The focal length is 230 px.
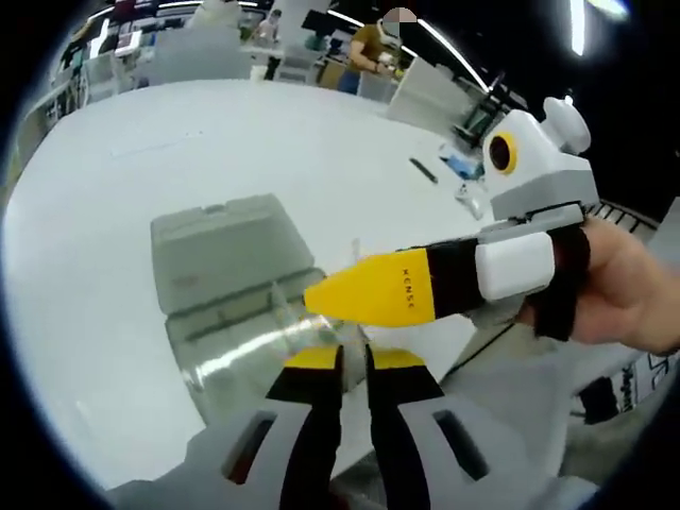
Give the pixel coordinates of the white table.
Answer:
[129,182]

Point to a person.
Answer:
(371, 49)

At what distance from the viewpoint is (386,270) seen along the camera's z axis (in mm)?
79

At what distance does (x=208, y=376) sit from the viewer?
0.154 metres

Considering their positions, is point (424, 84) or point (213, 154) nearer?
point (213, 154)

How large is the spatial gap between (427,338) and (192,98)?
2.893 ft

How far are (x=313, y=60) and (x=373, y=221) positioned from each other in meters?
2.925

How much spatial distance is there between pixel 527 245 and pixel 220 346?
0.793ft

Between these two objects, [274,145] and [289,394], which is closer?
[289,394]

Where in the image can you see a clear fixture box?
(228,351)

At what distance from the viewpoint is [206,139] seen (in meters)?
0.360

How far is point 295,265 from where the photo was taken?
235 mm

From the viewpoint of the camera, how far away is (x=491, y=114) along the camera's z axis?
4.990 feet

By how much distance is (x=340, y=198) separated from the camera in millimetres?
396

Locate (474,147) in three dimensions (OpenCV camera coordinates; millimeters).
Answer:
(1154, -928, 1709)

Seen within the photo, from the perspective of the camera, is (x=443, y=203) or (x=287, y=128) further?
(x=443, y=203)

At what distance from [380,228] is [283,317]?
230 mm

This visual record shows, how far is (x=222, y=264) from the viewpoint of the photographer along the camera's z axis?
0.691 ft

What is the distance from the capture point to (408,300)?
7.7cm

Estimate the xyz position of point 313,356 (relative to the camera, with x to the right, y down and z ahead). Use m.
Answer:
(-0.016, 0.050, 0.095)
